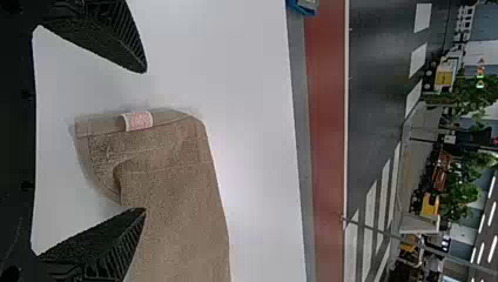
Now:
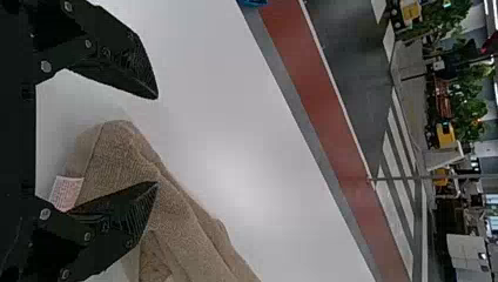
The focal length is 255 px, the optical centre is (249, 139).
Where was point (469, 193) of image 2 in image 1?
[429, 267]
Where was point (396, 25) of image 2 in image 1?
[425, 86]
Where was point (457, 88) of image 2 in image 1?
[458, 167]
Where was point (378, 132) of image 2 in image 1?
[369, 176]
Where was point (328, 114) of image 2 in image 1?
[329, 142]
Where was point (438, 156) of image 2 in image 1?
[415, 223]
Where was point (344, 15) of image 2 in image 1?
[382, 57]
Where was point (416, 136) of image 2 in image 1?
[402, 196]
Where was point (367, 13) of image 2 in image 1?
[402, 64]
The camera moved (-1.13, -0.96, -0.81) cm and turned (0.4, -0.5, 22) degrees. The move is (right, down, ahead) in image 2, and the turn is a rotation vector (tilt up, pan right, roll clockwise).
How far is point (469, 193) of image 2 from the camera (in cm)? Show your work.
Same point in image 1: (429, 267)
Lens distortion: small
Without the rotation = (429, 267) rotated by (-0.4, 0.5, -22) degrees = (468, 192)
Disparity in x = 468 - 469 = -1 px, too small to triangulate
Depth: about 807.3 cm
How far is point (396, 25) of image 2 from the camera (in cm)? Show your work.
Same point in image 1: (425, 86)
Lens distortion: small
Without the rotation = (425, 86) rotated by (-0.4, 0.5, -22) degrees = (395, 25)
Disparity in x = 395 - 396 = -1 px, too small to triangulate
Depth: about 724.5 cm
